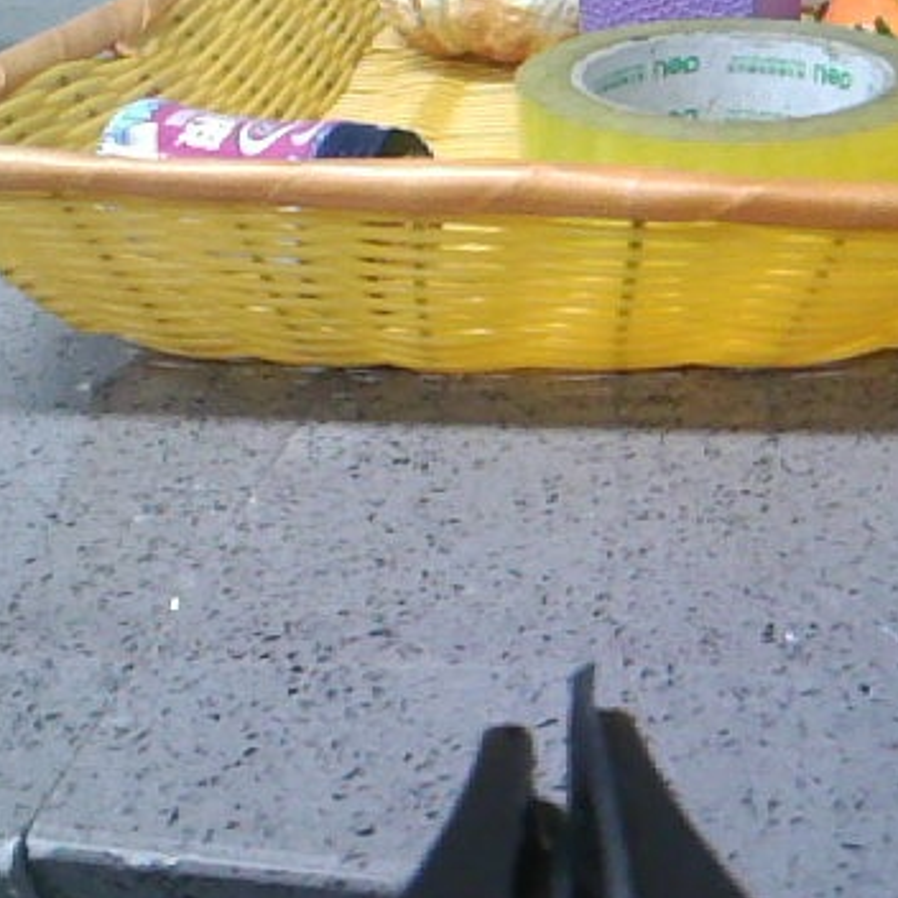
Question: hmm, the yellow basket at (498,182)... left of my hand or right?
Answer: Looks like left.

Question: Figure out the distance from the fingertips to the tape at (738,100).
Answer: roughly 29.2 centimetres

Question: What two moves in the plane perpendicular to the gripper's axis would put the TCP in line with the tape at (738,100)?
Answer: The sideways and vertical offset from the gripper's axis to the tape at (738,100) is 5.3 centimetres to the right and 4.4 centimetres up.

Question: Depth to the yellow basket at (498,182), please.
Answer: It's 25.1 centimetres away.

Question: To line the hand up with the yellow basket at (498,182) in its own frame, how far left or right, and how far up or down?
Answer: Move the gripper 1.2 centimetres to the left and 3.7 centimetres up.

